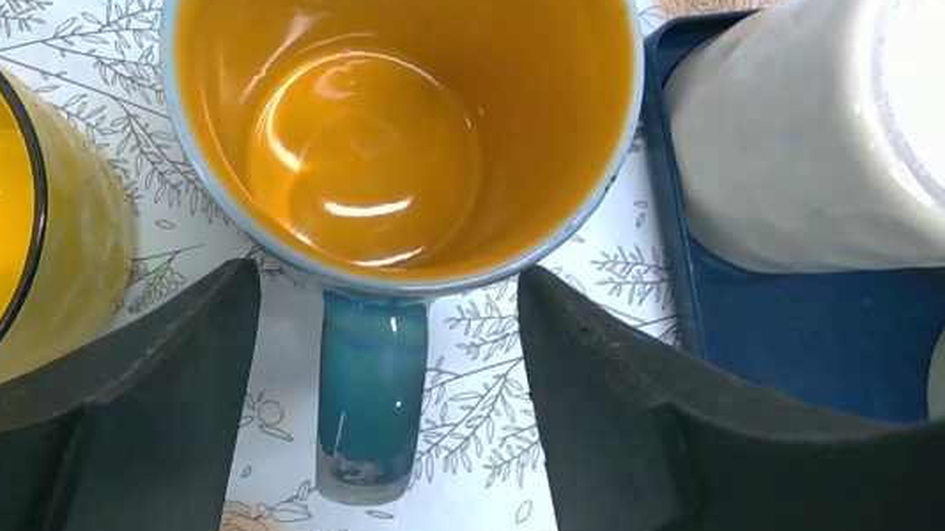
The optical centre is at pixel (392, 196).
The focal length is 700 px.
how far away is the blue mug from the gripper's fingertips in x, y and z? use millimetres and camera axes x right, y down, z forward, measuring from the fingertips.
(3, -54, 30)
